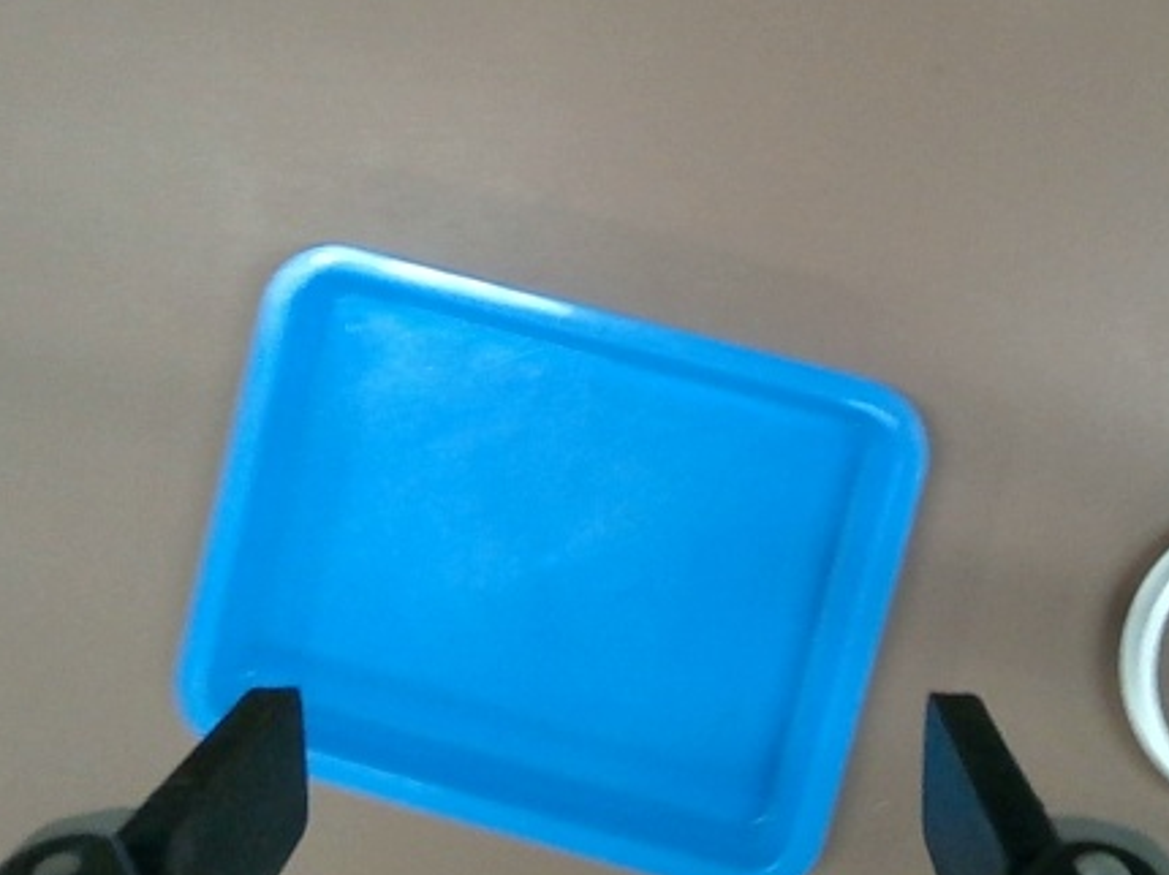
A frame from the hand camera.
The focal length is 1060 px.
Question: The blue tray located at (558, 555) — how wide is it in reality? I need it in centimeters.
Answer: roughly 33.0cm

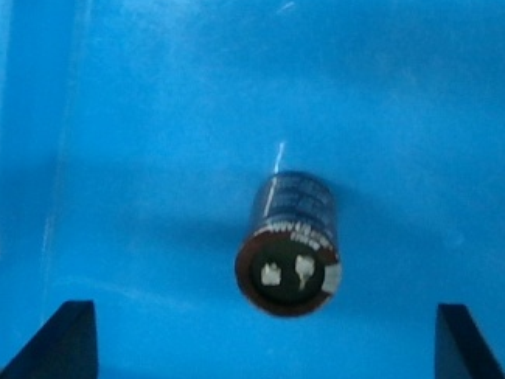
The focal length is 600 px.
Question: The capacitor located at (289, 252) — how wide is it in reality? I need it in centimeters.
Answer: roughly 2.6cm

